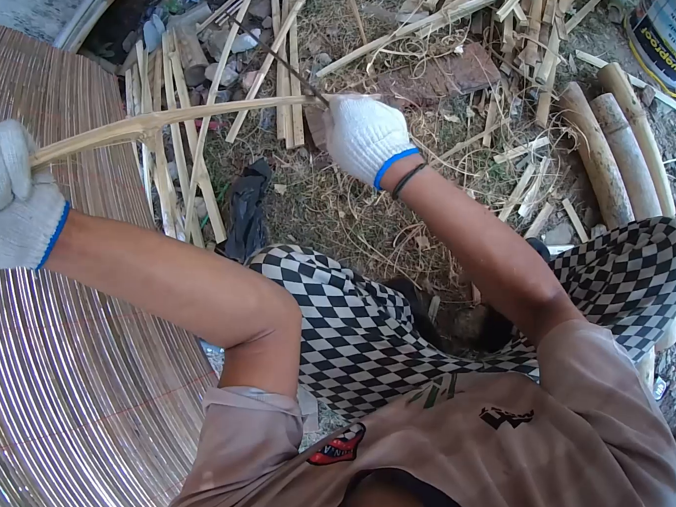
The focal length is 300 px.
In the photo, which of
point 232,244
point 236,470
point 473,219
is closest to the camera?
point 236,470

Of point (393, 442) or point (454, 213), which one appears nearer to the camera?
point (393, 442)

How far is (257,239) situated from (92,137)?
0.575 metres

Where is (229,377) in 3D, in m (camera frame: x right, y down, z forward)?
(-0.107, 0.126, 0.271)

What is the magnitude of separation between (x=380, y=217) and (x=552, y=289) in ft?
1.509

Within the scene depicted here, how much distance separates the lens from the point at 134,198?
26.68 inches

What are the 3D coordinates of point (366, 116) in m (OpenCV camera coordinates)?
(0.033, -0.151, 0.309)

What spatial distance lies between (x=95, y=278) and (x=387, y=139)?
0.309 m

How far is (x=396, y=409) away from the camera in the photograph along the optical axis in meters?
0.302

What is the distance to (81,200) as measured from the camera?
497 millimetres

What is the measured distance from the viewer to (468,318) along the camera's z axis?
2.115 ft

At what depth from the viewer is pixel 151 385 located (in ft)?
1.595

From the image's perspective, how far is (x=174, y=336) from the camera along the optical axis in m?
0.616

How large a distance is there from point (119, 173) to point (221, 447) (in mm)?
769

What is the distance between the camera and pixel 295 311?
32.6cm

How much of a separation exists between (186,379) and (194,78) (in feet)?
3.098

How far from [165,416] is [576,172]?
1.089 metres

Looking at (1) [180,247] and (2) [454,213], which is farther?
(2) [454,213]

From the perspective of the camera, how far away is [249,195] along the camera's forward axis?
0.591m

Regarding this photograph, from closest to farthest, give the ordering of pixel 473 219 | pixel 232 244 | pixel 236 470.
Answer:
pixel 236 470
pixel 473 219
pixel 232 244

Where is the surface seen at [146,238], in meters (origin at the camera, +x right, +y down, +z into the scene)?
(-0.152, -0.010, 0.206)

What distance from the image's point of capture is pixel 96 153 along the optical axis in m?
0.584
